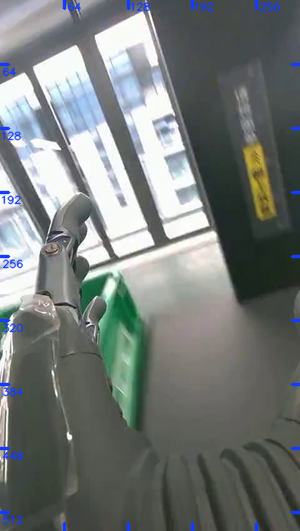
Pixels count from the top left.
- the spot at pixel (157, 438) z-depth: 26.0 cm
